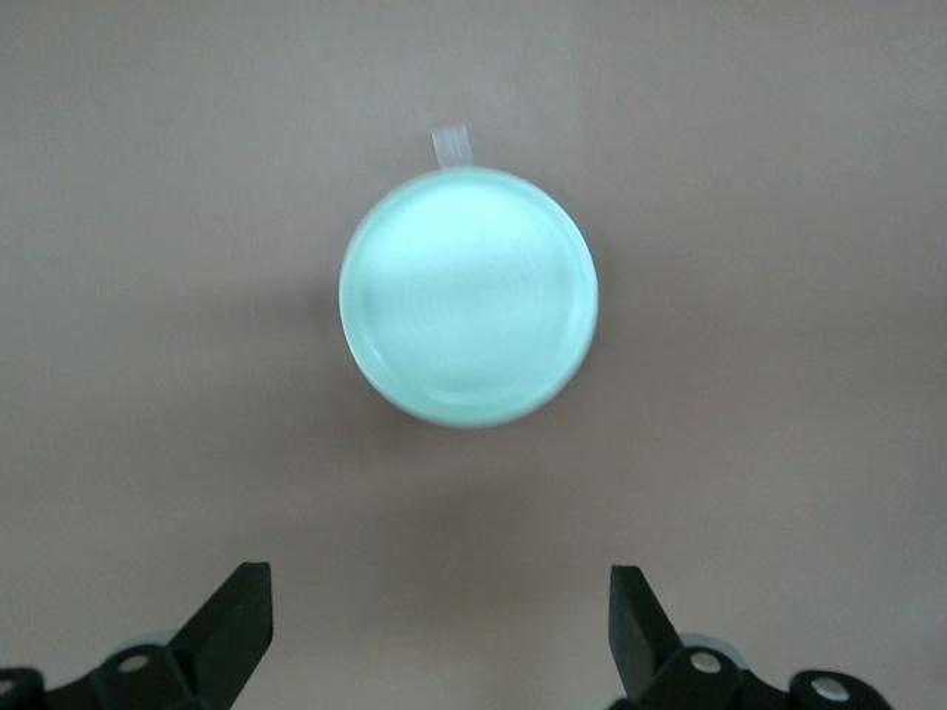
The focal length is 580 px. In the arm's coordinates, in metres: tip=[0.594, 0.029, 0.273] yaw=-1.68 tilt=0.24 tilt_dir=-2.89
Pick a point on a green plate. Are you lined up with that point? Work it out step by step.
Green plate: pixel (468, 287)
Going straight down, the gripper lands at: (431, 334)
Gap right in the picture ≈ 0.029 m
Gap up in the picture ≈ 0.033 m
Picture right, in the arm's axes = (cos(yaw), sin(yaw)) = (cos(-1.68), sin(-1.68)) = (-0.109, -0.994)
Picture up, in the arm's axes = (-sin(yaw), cos(yaw)) = (0.994, -0.109)
Move = gap right × picture right + gap up × picture up = 0.029 × (-0.109, -0.994) + 0.033 × (0.994, -0.109) = (0.030, -0.032) m
Goal = tip + move = (0.594, 0.029) + (0.030, -0.032) = (0.624, -0.003) m
Distance to move = √(0.030² + (-0.032)²) = 0.044 m
Lined up (within 0.02 m)? 0.044 ≥ 0.02, so no
